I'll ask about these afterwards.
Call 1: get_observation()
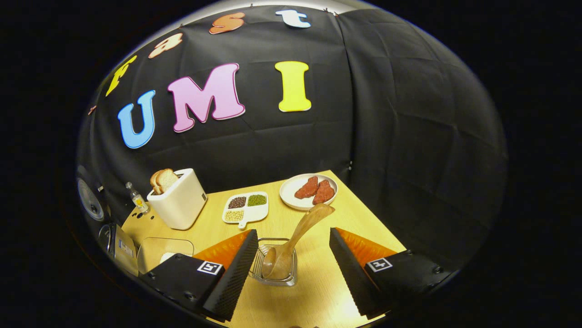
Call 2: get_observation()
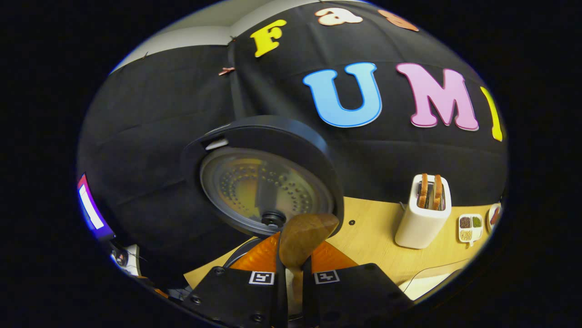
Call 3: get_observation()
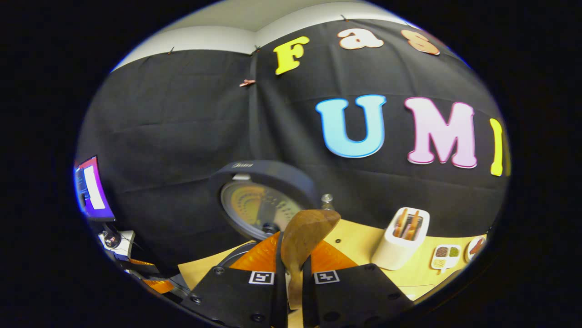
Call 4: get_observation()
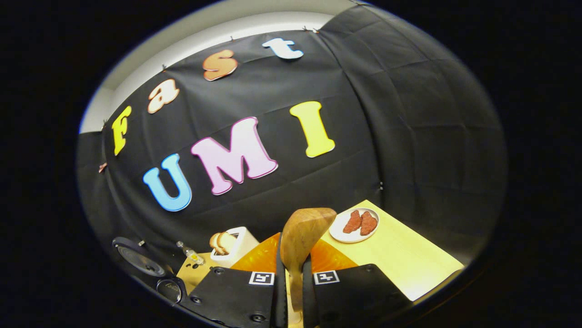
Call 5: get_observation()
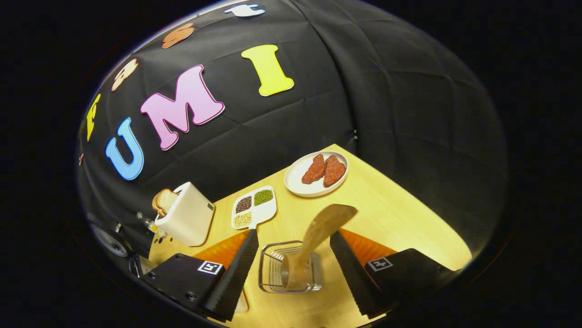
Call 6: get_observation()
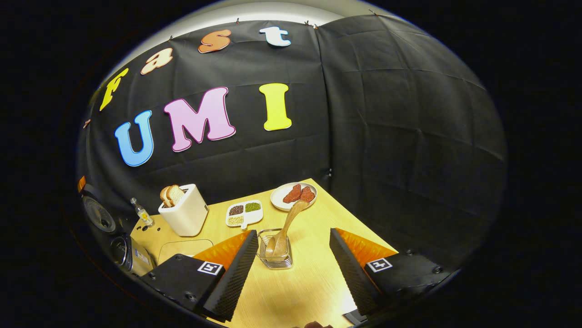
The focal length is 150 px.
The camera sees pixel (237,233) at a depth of forty-six centimetres.
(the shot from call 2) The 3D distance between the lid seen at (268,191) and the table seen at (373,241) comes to forty-one centimetres.
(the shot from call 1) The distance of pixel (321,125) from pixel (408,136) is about forty-seven centimetres.
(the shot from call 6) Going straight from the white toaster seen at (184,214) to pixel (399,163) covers one hundred three centimetres.
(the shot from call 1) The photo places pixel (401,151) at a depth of fifty-seven centimetres.
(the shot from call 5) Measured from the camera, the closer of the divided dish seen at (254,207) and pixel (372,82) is the divided dish seen at (254,207).
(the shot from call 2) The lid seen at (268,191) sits twenty centimetres from the camera.
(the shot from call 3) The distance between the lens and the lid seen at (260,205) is twenty-eight centimetres.
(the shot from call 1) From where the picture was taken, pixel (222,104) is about fifty-six centimetres away.
